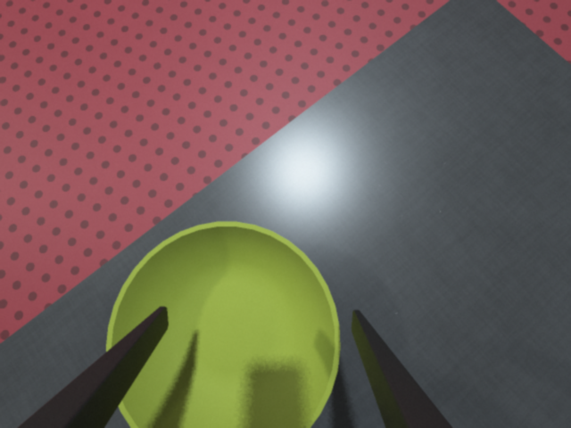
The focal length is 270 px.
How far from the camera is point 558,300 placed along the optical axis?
179 millimetres

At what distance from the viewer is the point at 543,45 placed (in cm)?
21.2

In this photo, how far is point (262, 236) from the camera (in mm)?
164

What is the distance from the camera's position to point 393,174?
0.646 ft

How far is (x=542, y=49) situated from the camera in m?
0.212

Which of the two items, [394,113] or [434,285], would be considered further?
[394,113]

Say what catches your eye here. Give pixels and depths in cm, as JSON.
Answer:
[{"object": "bowl", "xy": [230, 332], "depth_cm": 17.7}]

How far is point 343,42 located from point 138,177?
0.195 metres

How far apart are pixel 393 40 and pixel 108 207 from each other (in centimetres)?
26.0

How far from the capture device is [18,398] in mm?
177

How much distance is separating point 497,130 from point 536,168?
39 millimetres

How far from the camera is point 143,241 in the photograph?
0.633 feet

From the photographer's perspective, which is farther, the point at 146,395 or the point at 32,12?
the point at 32,12

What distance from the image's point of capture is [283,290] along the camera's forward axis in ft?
0.584

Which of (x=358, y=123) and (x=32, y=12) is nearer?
(x=358, y=123)

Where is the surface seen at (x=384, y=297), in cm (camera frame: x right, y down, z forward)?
(6.7, 5.7, 18.2)

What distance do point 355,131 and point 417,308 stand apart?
0.441 ft

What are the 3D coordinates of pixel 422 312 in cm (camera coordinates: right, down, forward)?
(9.3, 6.7, 18.0)
